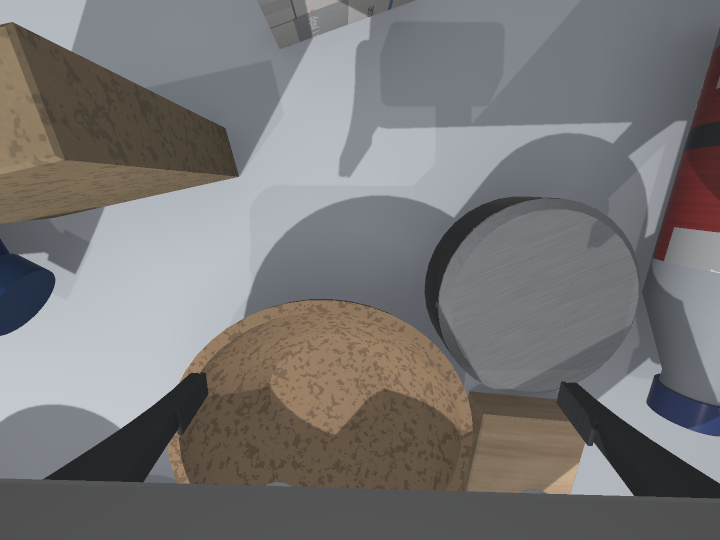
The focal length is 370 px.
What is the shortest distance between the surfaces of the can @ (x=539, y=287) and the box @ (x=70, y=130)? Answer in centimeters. 9.5 centimeters
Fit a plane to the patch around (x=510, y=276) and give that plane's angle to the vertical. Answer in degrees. 90 degrees
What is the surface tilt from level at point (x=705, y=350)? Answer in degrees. 56 degrees
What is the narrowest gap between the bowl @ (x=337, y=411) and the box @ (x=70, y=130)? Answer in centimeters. 5.2 centimeters
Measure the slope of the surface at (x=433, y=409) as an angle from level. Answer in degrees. 56 degrees
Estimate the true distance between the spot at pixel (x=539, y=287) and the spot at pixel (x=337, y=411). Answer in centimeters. 11.6 centimeters
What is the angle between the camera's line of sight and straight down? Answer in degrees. 13 degrees
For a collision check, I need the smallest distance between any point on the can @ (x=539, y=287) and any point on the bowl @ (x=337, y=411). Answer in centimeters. 0.5 centimeters
